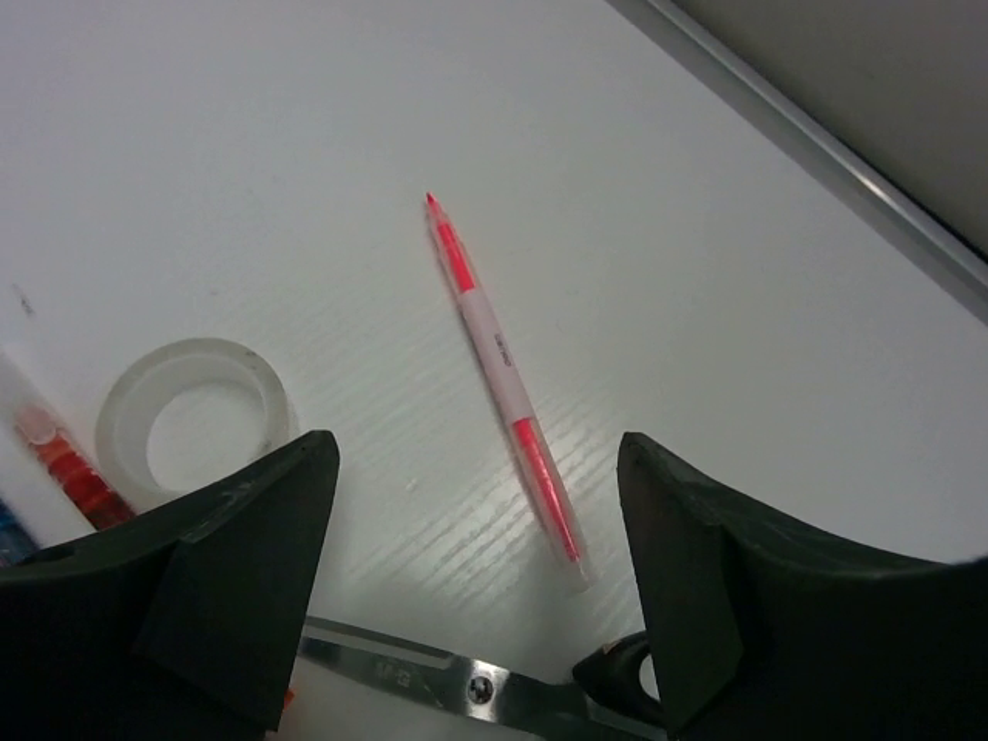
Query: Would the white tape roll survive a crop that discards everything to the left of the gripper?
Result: no
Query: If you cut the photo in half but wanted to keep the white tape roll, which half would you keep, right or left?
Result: left
